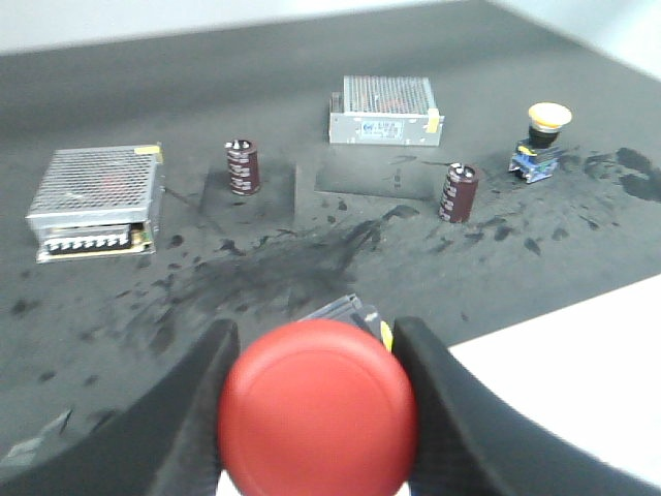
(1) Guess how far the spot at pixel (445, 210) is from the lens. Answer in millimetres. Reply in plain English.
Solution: 495 millimeters.
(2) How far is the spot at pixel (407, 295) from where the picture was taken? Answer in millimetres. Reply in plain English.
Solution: The depth is 426 millimeters.
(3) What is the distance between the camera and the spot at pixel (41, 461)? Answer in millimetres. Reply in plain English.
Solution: 316 millimeters from the camera.
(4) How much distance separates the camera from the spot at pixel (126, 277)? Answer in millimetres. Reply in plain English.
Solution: 437 millimeters.
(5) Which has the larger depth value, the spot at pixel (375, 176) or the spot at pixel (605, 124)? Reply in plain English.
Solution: The spot at pixel (605, 124), I'd say.
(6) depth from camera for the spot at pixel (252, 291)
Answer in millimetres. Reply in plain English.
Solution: The spot at pixel (252, 291) sits about 426 millimeters away.
